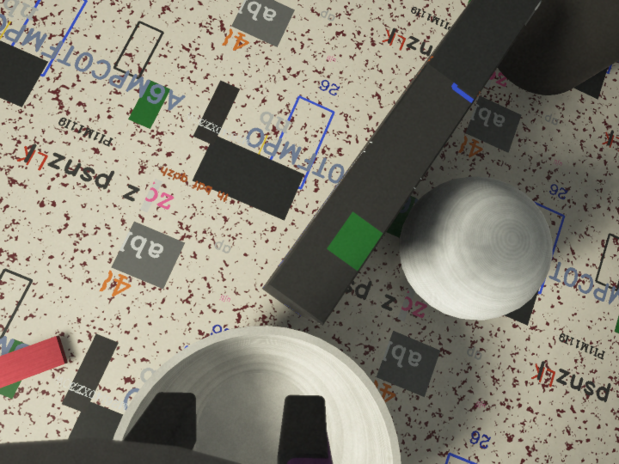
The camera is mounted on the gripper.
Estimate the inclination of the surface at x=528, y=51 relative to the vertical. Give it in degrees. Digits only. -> 1
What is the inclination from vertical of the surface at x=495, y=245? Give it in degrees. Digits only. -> 80
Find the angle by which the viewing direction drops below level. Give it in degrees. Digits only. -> 79
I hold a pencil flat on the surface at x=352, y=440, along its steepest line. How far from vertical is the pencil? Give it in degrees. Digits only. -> 31
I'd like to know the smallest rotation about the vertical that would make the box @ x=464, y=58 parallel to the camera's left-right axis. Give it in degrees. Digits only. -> 55
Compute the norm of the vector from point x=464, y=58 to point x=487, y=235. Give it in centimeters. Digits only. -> 7.5
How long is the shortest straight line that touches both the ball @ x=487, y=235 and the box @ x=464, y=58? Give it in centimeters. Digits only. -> 1.5
